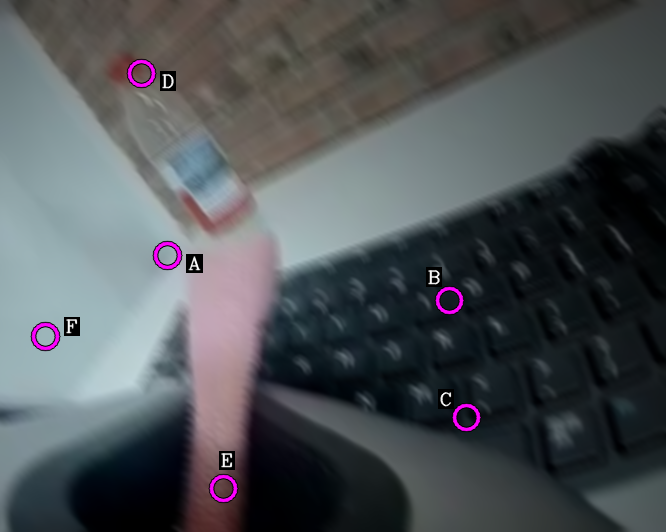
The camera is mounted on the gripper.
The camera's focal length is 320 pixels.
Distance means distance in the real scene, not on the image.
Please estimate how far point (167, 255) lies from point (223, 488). Roughly 552mm in a straight line.
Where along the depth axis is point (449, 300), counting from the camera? 133mm, roughly.
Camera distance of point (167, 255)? It's roughly 549mm from the lens.
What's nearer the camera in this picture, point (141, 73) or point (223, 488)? I'd say point (223, 488).
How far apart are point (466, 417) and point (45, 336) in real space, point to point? roughly 495mm
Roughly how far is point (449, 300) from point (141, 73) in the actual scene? The distance is about 306mm.
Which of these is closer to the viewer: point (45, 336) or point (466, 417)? It looks like point (466, 417) is nearer.
